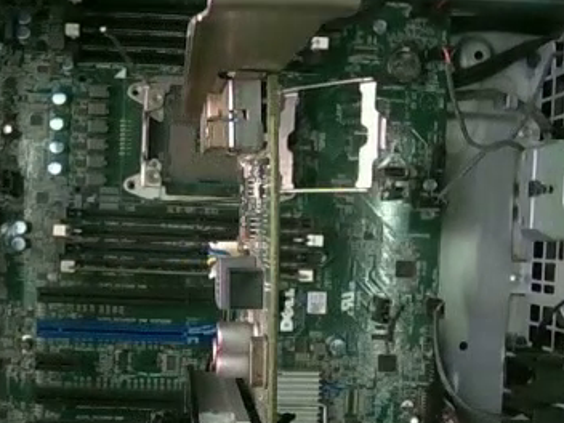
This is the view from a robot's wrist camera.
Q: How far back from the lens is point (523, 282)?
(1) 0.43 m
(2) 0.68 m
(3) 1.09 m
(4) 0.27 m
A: (1)
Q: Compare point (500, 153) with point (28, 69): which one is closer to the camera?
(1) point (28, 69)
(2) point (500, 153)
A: (1)
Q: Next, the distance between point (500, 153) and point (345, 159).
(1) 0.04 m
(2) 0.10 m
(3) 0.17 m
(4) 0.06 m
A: (2)
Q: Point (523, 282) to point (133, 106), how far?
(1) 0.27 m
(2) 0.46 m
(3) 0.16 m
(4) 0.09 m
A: (1)
